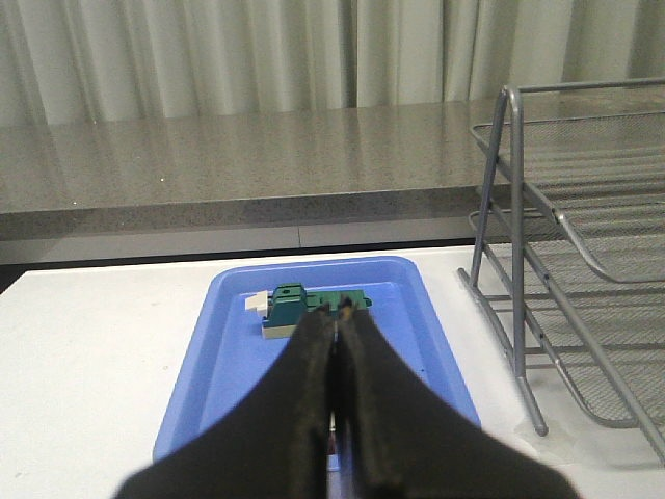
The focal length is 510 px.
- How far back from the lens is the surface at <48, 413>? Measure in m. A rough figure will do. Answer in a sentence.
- The surface at <48, 413> is at a depth of 0.50 meters.
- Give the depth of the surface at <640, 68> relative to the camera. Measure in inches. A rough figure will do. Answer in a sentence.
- In camera coordinates, the surface at <640, 68> has a depth of 48 inches.
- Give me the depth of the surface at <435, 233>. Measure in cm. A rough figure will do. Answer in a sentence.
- The surface at <435, 233> sits 76 centimeters from the camera.
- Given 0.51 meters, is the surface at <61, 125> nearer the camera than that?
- Nope.
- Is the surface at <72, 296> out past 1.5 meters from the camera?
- Nope.
